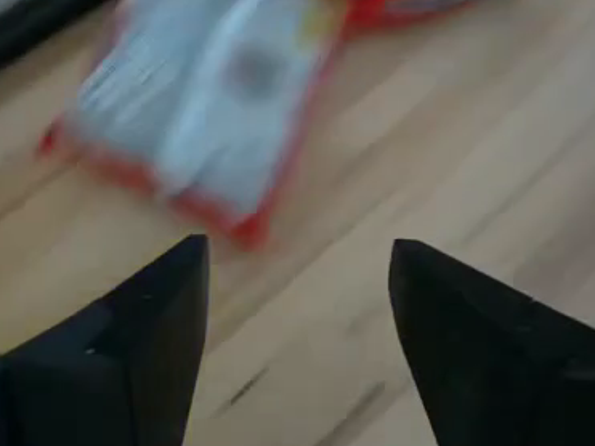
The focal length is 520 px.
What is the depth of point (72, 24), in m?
0.275
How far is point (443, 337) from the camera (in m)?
0.082
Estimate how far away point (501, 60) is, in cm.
28.4
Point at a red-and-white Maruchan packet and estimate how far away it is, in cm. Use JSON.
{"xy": [183, 119], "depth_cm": 24.5}
